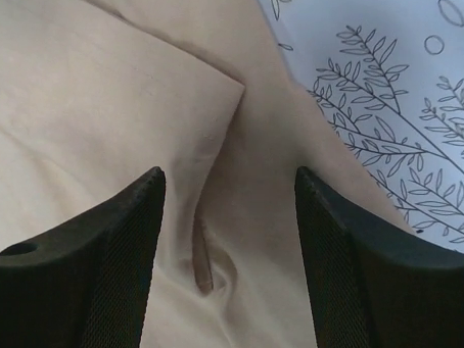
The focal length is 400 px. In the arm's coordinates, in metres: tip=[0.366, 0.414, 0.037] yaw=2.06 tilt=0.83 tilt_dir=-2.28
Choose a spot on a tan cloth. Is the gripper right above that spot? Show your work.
Tan cloth: pixel (101, 50)
Going straight down, the gripper lands at: (240, 168)
Error right in the image ≈ -0.064 m
Error up in the image ≈ 0.048 m
Image right, in the arm's axes = (cos(yaw), sin(yaw)) = (cos(2.06), sin(2.06)) = (-0.470, 0.883)
Image up, in the arm's axes = (-sin(yaw), cos(yaw)) = (-0.883, -0.470)
Move = error right * image right + error up * image up = -0.064 * (-0.470, 0.883) + 0.048 * (-0.883, -0.470) = (-0.012, -0.079) m
Goal = tip + move = (0.366, 0.414) + (-0.012, -0.079) = (0.354, 0.335) m
Distance to move = sqrt((-0.012)^2 + (-0.079)^2) = 0.080 m
Lined up (within 0.02 m)? 0.080 >= 0.02, so no
